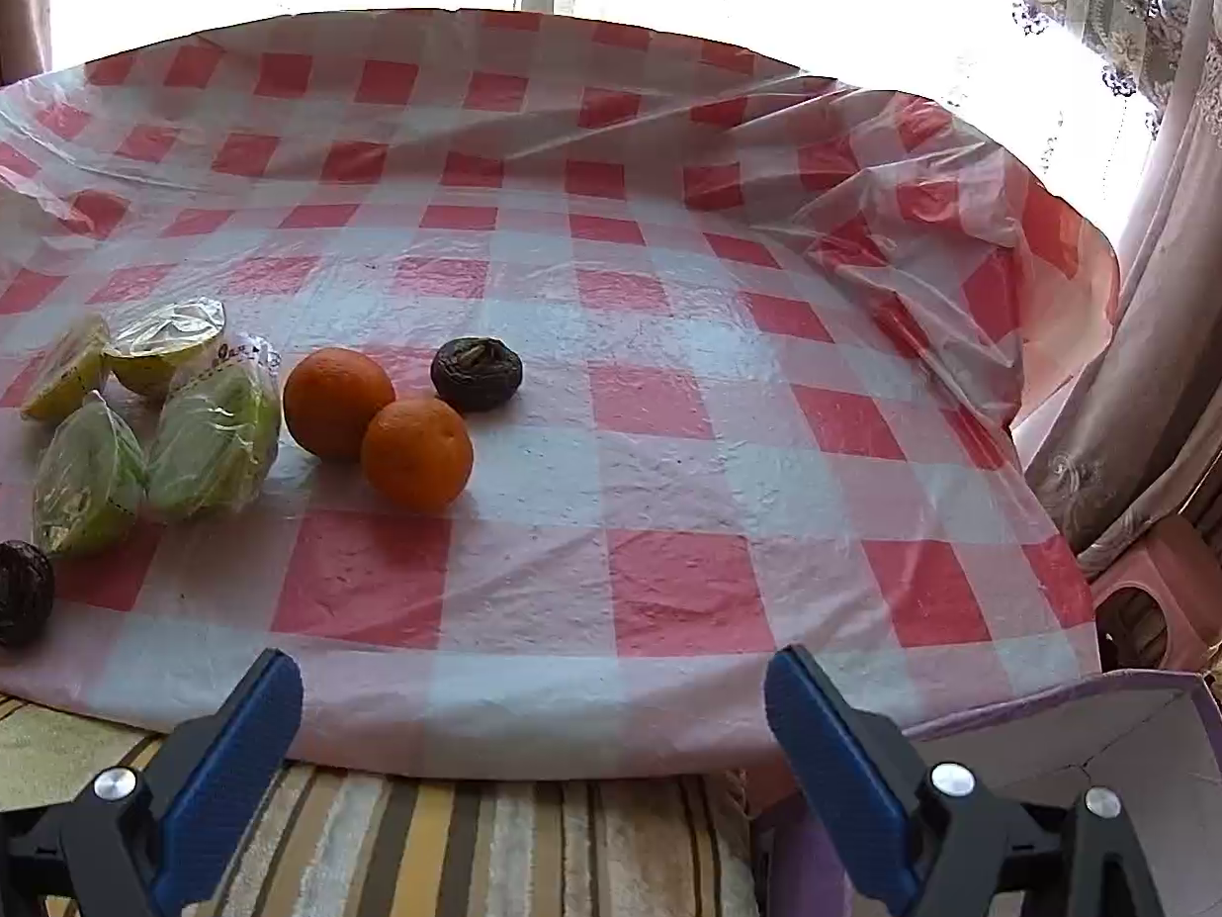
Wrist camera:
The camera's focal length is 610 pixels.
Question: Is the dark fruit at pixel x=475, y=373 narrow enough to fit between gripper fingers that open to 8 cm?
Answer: Yes.

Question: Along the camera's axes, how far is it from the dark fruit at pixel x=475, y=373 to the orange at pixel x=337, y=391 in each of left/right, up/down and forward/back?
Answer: 4.7 cm to the left, then 1.4 cm down, then 4.3 cm back.

